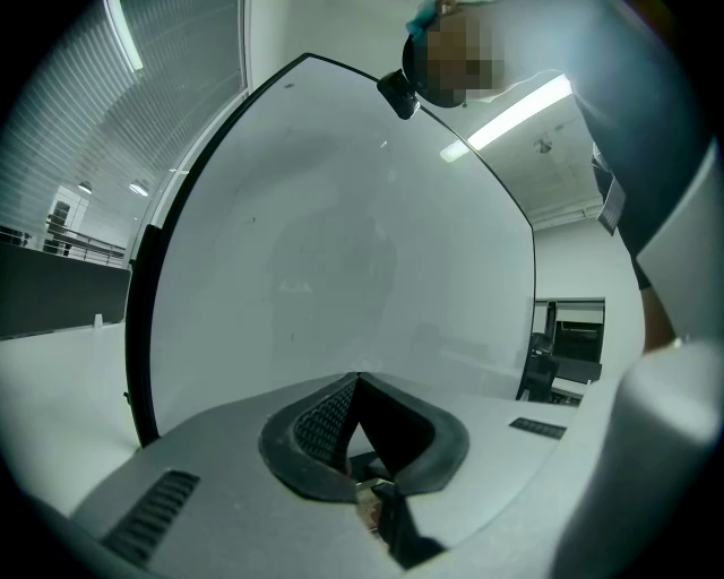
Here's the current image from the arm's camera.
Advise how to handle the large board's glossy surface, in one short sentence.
Touch it lightly and avoid scraping it with hard edges.
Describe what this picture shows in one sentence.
A wide fisheye view shows dark gripper fingers in front of a large, dark-edged white board in a bright indoor room, with a person at the upper right.
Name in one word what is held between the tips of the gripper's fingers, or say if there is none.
Nothing
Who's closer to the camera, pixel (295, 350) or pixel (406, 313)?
pixel (295, 350)
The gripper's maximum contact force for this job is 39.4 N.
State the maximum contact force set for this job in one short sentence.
The maximum contact force is 39.4 N.
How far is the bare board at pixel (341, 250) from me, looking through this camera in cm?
21.1 centimetres
